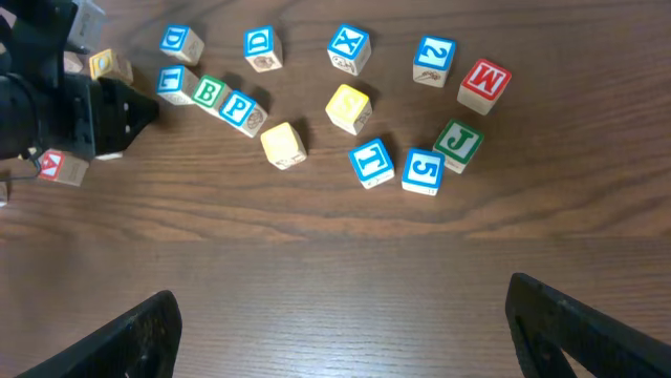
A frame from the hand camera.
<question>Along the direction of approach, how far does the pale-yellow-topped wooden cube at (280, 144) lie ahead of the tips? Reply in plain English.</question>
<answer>The along-axis distance from the fingertips to the pale-yellow-topped wooden cube at (280, 144) works out to 0.227 meters.</answer>
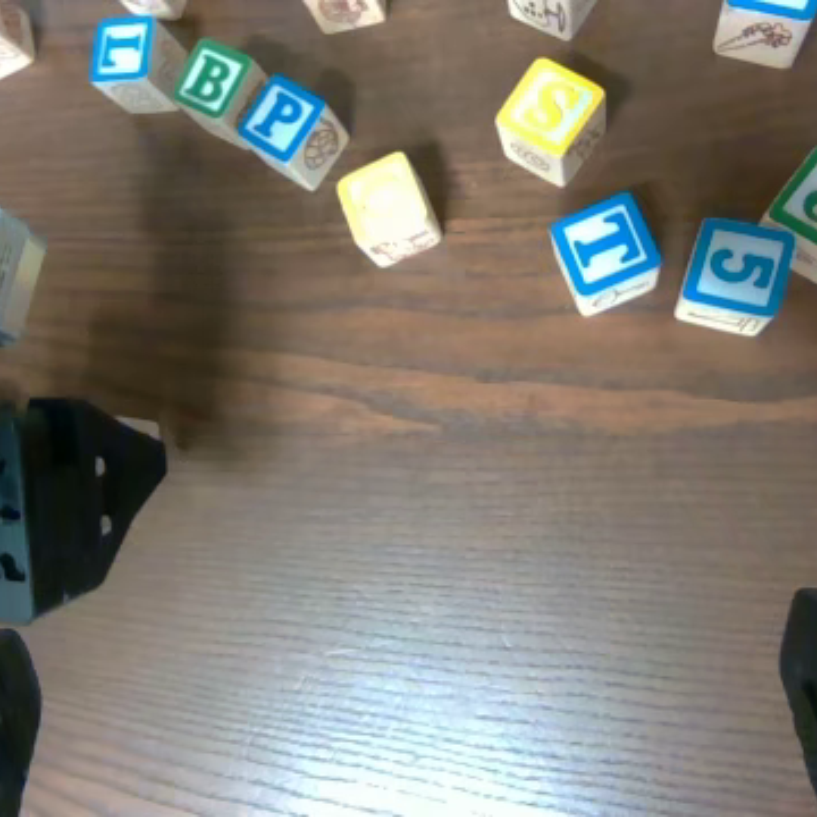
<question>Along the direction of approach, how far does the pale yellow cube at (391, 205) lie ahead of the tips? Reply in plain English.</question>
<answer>The along-axis distance from the fingertips to the pale yellow cube at (391, 205) works out to 0.217 meters.</answer>
